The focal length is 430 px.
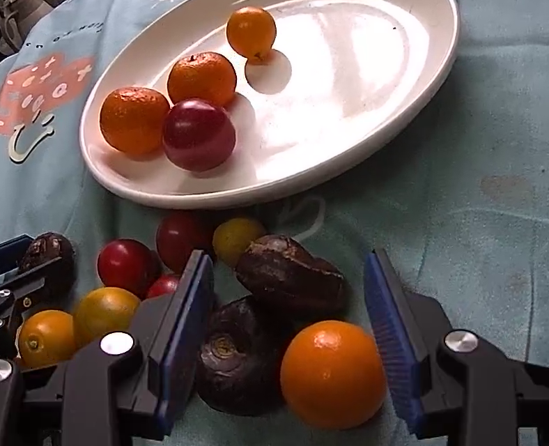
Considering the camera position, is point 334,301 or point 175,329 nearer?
point 175,329

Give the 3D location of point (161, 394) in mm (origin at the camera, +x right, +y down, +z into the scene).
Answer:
(-21, 33, 76)

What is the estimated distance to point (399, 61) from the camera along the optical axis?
23.4 centimetres

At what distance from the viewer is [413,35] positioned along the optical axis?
0.24 m

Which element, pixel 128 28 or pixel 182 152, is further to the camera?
pixel 128 28

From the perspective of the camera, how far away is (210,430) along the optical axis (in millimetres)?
162

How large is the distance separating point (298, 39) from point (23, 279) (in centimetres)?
23.9

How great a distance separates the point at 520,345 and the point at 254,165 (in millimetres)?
157

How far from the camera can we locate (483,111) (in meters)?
0.20

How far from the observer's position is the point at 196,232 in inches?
7.87

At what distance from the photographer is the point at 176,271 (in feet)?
0.67

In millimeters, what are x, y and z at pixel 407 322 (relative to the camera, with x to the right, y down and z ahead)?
(27, 21, 85)

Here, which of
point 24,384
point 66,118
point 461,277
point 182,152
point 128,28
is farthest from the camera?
point 128,28

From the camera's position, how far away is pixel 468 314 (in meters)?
0.15

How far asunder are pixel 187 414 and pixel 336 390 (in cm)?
7.4

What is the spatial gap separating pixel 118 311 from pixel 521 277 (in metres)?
0.17

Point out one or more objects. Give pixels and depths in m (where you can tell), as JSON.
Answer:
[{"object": "dark chestnut", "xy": [237, 357], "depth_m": 0.158}, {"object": "orange fruit", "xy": [333, 374], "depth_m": 0.132}, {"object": "plate", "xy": [367, 116]}]

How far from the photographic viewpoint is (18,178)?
1.052 feet
